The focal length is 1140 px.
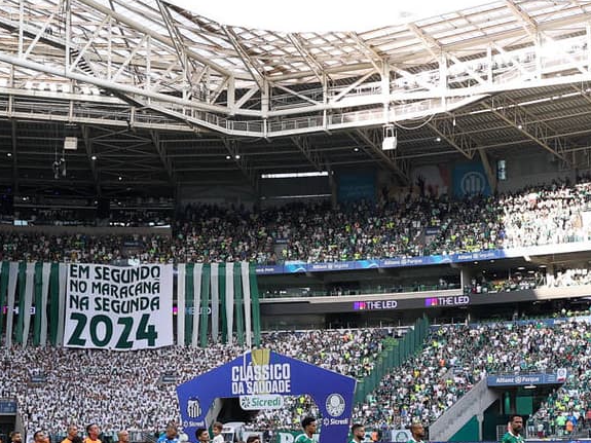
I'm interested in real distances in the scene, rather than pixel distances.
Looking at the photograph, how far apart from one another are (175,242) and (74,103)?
51.6 feet

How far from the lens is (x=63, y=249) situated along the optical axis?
213ft

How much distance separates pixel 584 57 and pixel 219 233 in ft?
89.8

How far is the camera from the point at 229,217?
67.0m

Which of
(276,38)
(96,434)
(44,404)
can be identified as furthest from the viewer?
(44,404)

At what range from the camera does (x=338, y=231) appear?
210 ft

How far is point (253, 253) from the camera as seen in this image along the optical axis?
6420 centimetres

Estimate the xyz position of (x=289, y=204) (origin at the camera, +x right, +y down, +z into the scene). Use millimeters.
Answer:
(-360, -1039, 67462)

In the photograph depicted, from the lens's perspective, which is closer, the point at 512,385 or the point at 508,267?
the point at 512,385

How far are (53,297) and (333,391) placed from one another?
37.2 m

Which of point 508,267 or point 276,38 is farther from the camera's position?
point 508,267

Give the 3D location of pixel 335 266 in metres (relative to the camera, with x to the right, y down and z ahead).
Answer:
(2.17, 2.43, 61.51)

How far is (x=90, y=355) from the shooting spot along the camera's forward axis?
58.7 meters

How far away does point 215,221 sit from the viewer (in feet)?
220

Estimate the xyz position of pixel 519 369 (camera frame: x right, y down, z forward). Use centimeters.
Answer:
(976, 644, 4957)

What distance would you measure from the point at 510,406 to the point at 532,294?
7.37 meters

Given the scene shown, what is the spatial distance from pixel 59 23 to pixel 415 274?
1138 inches

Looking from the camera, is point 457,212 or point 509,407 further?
point 457,212

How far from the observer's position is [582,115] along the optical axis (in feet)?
178

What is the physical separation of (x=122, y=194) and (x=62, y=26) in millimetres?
27745

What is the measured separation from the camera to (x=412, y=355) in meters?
55.3

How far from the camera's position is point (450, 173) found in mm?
64068

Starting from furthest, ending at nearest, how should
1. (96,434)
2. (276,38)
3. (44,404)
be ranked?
(44,404) → (276,38) → (96,434)
